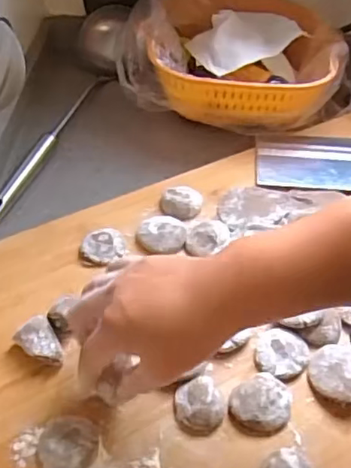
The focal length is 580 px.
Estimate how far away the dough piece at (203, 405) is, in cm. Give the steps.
Endpoints: (200, 374), (200, 436)
Real size ≈ 4.5 cm
Size in pixels = 436 − 374 = 62 px
Depth = focal length × real size / size in pixels = 580 × 4.5 / 62 = 42.1 cm
